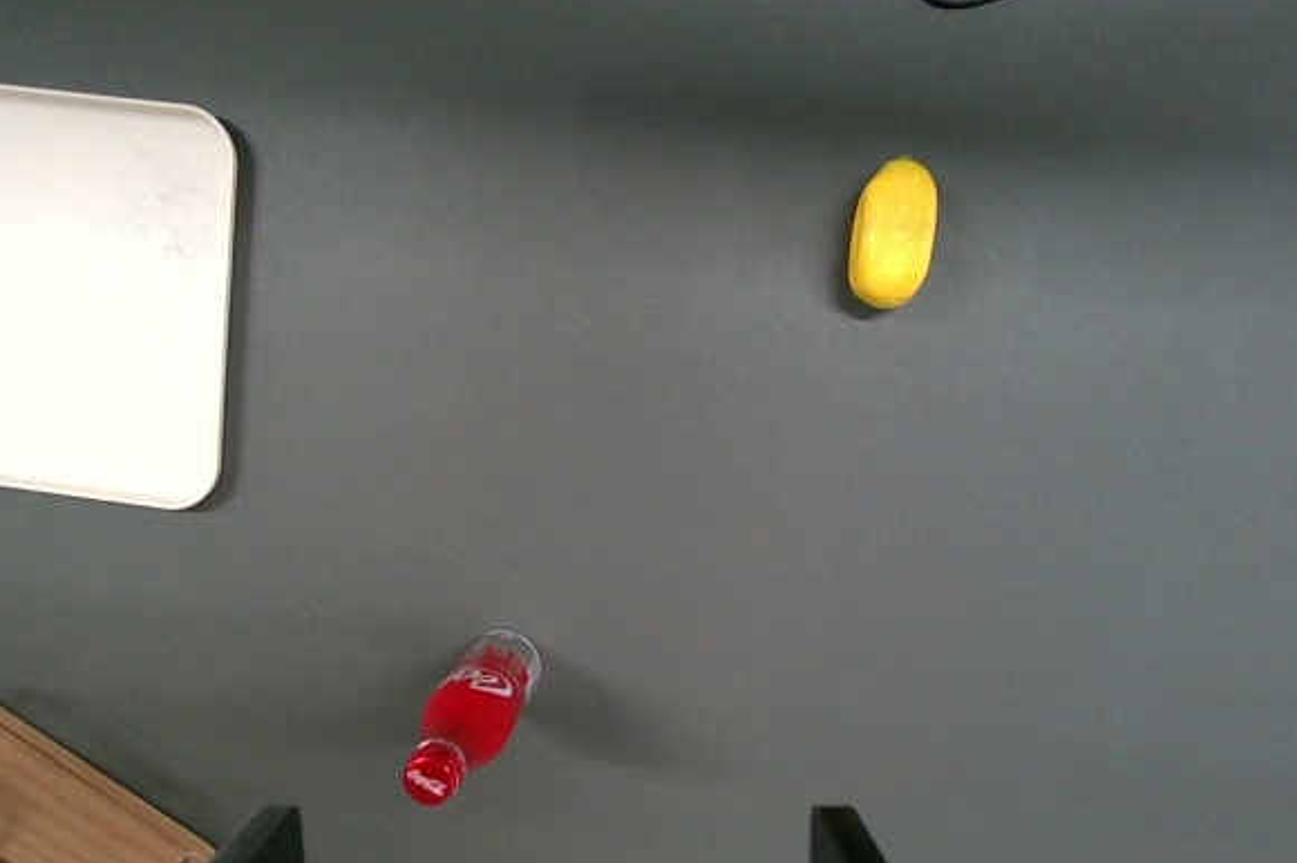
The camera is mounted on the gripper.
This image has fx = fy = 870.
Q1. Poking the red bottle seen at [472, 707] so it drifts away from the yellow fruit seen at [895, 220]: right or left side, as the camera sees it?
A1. Right.

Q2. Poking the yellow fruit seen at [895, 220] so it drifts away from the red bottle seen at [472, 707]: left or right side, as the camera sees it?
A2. Left.

